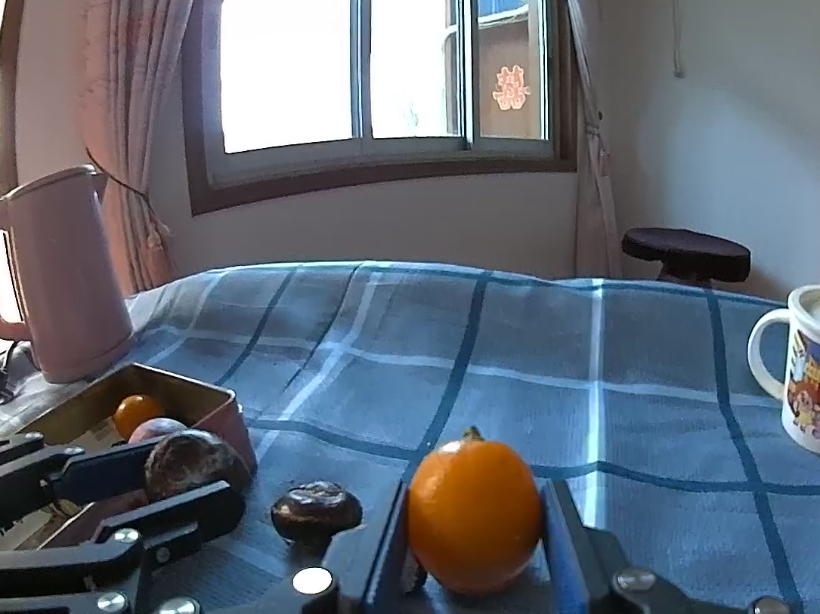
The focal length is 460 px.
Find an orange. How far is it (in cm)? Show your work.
Pixel: (474, 497)
Opposite edges: (412, 481), (533, 548)
Apparent size = √((533 − 412)² + (548 − 481)²) = 138 px
True size ≈ 3.5 cm
Depth = focal length × true size / apparent size = 460 × 3.5 / 138 = 11.7 cm
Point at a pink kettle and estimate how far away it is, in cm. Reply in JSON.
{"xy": [75, 323], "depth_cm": 36.5}
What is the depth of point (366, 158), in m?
1.430
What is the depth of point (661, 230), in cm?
207.2
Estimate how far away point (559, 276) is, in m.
2.401
